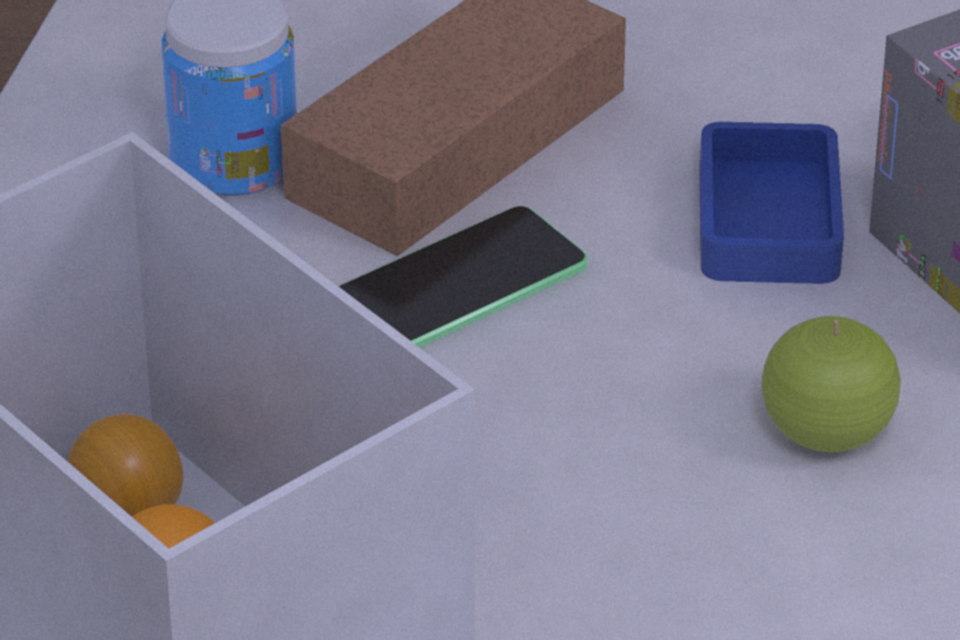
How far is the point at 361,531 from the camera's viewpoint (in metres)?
1.83

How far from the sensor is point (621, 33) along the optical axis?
239.2 cm

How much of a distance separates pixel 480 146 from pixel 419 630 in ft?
1.59

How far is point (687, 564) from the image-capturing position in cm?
205.9

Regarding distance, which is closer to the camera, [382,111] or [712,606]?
[712,606]

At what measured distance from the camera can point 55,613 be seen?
1.88 metres

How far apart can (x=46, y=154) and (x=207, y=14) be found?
0.17m

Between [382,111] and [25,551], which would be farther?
[382,111]

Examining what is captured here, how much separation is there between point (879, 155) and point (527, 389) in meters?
0.28

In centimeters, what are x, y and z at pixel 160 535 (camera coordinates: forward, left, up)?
(196.0, 17.7, -11.9)

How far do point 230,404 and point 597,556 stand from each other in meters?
0.23

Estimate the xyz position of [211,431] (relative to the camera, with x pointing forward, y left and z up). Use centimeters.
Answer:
(208.6, 15.8, -6.6)

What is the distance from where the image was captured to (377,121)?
229.5cm

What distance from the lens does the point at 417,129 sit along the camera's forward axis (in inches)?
90.07

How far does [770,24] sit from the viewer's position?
249.0cm

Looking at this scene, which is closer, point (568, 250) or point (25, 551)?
point (25, 551)

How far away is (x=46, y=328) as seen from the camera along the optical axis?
2041 millimetres
